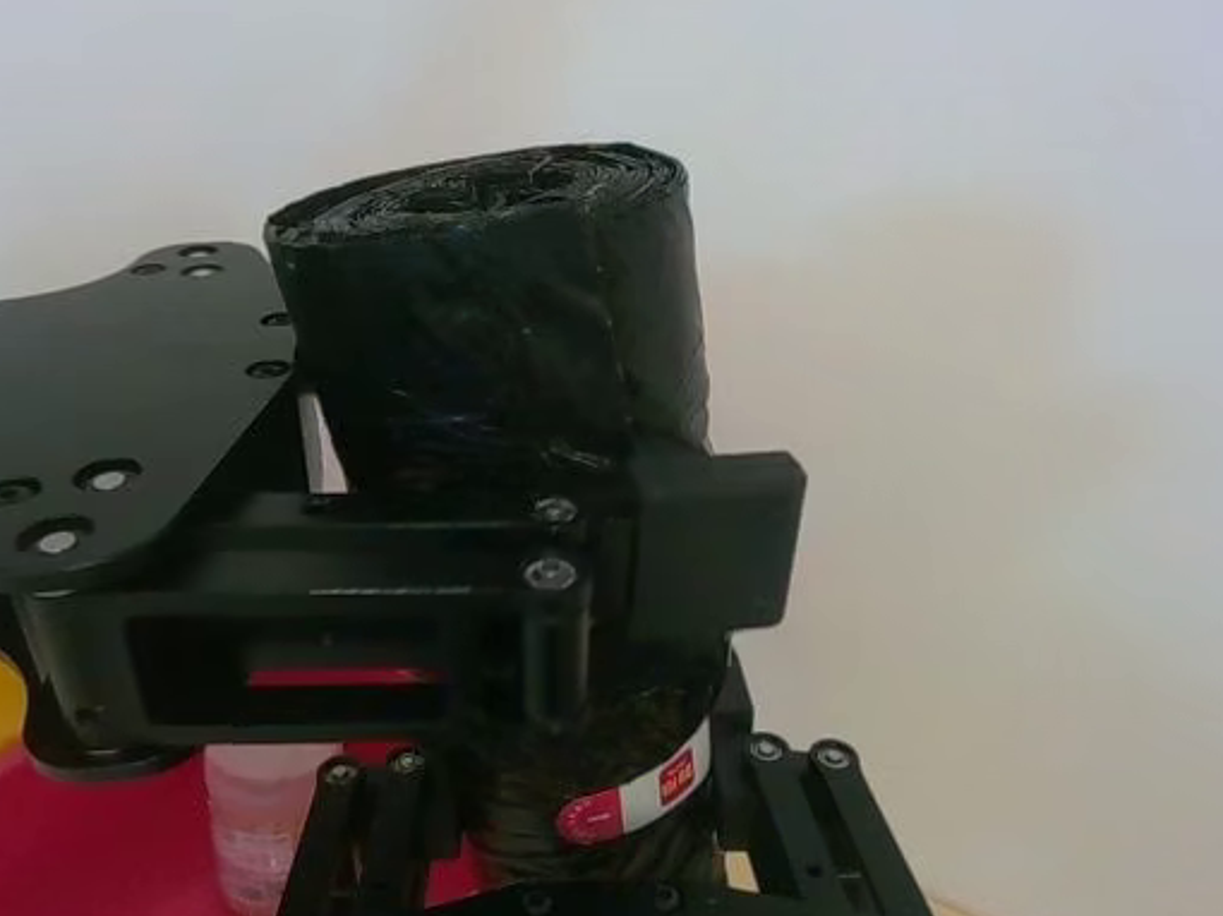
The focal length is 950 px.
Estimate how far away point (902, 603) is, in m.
0.30
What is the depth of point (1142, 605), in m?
0.26
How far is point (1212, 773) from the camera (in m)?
0.27
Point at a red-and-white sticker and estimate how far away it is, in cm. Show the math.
Pixel: (641, 799)
Opposite edges: (564, 840), (710, 752)
Size in the image = √((710 − 564)² + (840 − 752)²) = 170 px
Actual size ≈ 2.5 cm
Depth = focal length × actual size / size in the image = 950 × 2.5 / 170 = 14.0 cm
